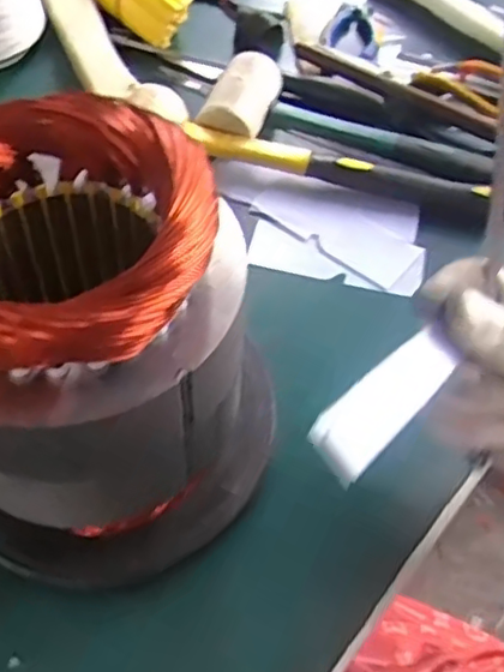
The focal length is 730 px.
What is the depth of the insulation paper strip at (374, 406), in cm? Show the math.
Endpoints: (446, 341), (325, 462)
True size ≈ 6.8 cm
Size in the image = sqrt((446 - 325)^2 + (462 - 341)^2) = 171 px
Distance = focal length * true size / size in the image = 730 * 6.8 / 171 = 29.0 cm
